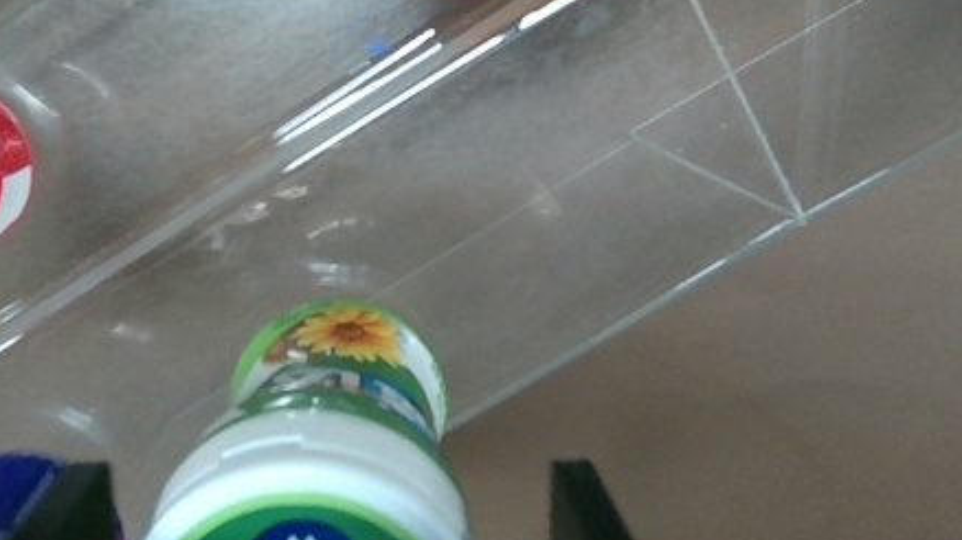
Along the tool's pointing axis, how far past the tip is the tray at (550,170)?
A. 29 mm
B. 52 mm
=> B.
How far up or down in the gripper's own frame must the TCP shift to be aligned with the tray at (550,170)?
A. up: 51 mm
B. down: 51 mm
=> A.
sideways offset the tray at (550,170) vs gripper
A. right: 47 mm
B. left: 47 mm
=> A.
